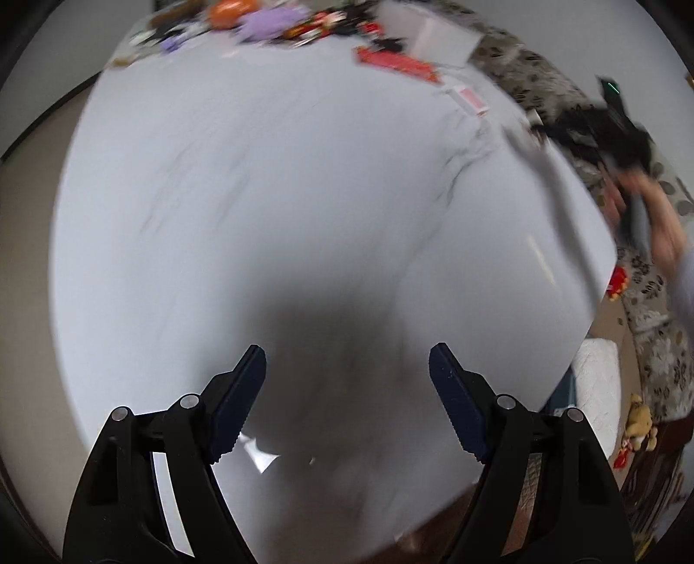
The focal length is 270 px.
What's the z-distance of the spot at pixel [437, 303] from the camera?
21.0 centimetres
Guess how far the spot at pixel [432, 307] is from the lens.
20.8 centimetres
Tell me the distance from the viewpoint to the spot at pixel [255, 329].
17.1 centimetres
